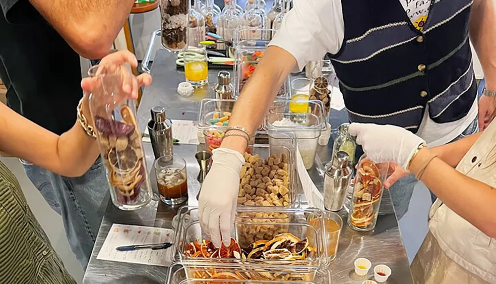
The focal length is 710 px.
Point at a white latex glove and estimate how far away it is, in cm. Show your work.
Position in the image: (220, 195)
Opposite edges: (215, 247), (227, 148)
Span in pixels = √((227 - 215)² + (247 - 148)²) = 100 px
Actual span ≈ 20.9 cm
Distance from the camera = focal length · actual span / span in pixels = 710 · 20.9 / 100 = 148.4 cm
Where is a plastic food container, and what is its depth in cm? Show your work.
Position in the image: (254, 233)
Opposite edges: (175, 240), (324, 233)
Span in pixels = √((324 - 175)² + (240 - 233)²) = 149 px
Actual span ≈ 32.2 cm
Distance from the camera = focal length · actual span / span in pixels = 710 · 32.2 / 149 = 153.4 cm
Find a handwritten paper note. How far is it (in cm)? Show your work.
Position in the image: (135, 239)
Opposite edges: (103, 244), (172, 249)
Span in pixels = √((172 - 103)² + (249 - 244)²) = 69 px
Actual span ≈ 15.8 cm
Distance from the camera = focal length · actual span / span in pixels = 710 · 15.8 / 69 = 162.6 cm
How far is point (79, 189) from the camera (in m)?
1.960
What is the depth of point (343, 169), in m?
1.668
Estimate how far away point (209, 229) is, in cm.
149.6
